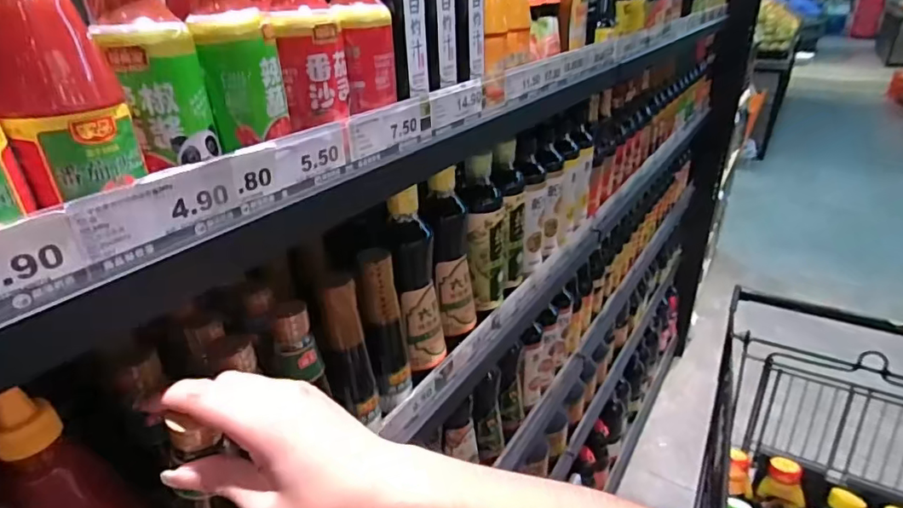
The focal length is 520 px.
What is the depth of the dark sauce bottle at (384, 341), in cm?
52.7
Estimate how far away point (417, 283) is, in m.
0.53
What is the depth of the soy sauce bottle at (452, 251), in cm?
61.5
